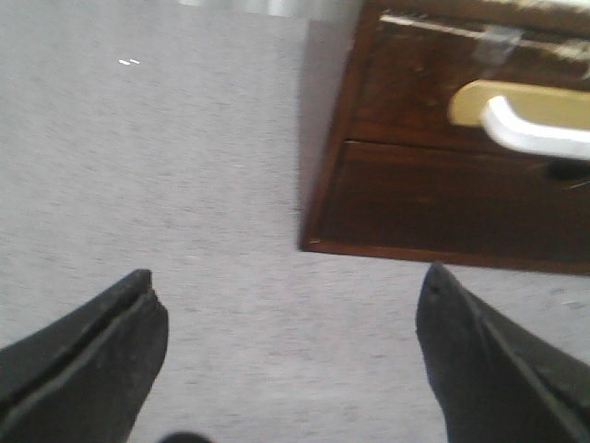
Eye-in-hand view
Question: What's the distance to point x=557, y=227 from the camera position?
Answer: Approx. 0.347m

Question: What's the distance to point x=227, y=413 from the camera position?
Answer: Approx. 0.272m

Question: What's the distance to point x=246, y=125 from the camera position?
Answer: Approx. 0.473m

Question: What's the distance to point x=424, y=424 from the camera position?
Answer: Approx. 0.285m

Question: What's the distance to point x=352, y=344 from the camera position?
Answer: Approx. 0.315m

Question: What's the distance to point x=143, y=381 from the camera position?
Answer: Approx. 0.094m

